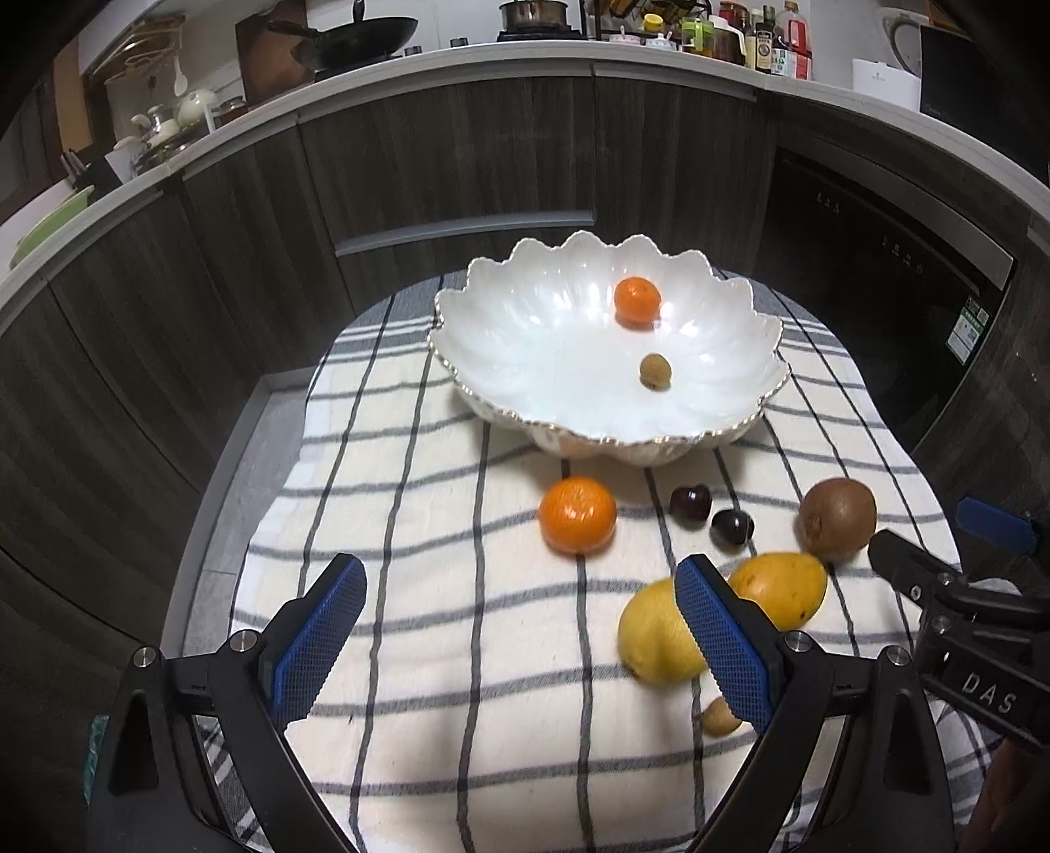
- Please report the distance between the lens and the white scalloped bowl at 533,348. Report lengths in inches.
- 14.3 in
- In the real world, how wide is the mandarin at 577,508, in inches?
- 1.8 in
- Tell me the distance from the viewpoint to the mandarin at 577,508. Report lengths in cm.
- 22.5 cm
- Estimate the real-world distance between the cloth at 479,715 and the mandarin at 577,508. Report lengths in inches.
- 5.1 in
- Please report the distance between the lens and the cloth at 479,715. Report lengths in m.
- 0.181 m
